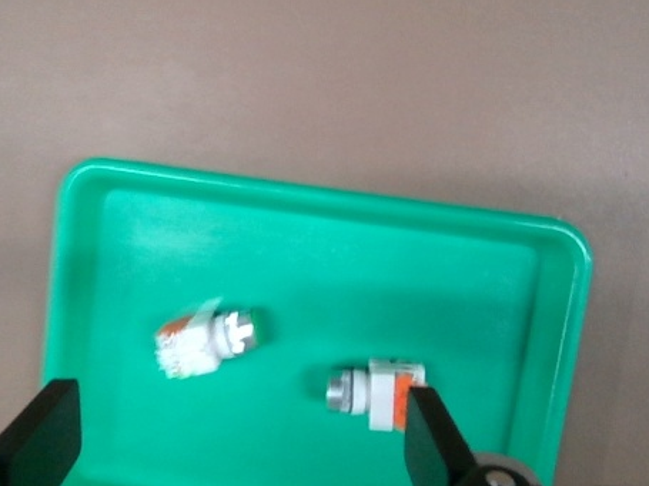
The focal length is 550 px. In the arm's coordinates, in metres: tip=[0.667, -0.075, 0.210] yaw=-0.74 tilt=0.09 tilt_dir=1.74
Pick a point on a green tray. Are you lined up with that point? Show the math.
Green tray: pixel (315, 195)
Going straight down, the gripper lands at: (285, 291)
Offset right in the image: about 0.021 m
Offset up in the image: about 0.063 m
Image right, in the arm's axes = (cos(yaw), sin(yaw)) = (cos(-0.74), sin(-0.74)) = (0.738, -0.674)
Image up, in the arm's axes = (-sin(yaw), cos(yaw)) = (0.674, 0.738)
Move = offset right * image right + offset up * image up = 0.021 * (0.738, -0.674) + 0.063 * (0.674, 0.738) = (0.058, 0.032) m
Goal = tip + move = (0.667, -0.075) + (0.058, 0.032) = (0.725, -0.043) m
Distance to move = sqrt(0.058^2 + 0.032^2) = 0.066 m
Lined up (within 0.02 m)? 0.066 >= 0.02, so no
